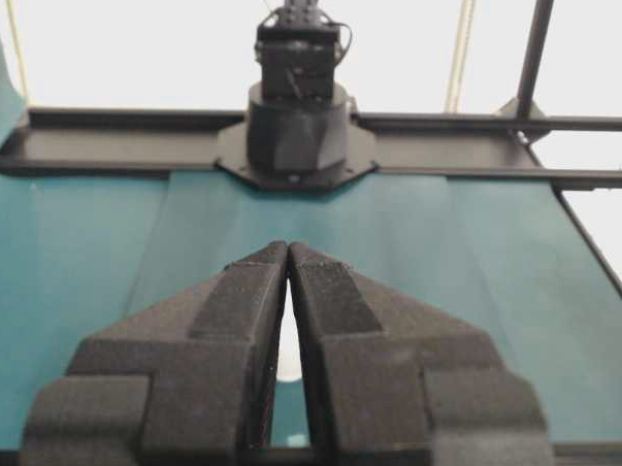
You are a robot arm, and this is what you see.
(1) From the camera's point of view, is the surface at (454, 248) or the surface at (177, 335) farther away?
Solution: Probably the surface at (454, 248).
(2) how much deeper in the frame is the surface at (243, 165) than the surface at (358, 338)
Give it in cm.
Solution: 62.7 cm.
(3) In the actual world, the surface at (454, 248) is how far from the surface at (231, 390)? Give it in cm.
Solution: 54.1 cm or so.
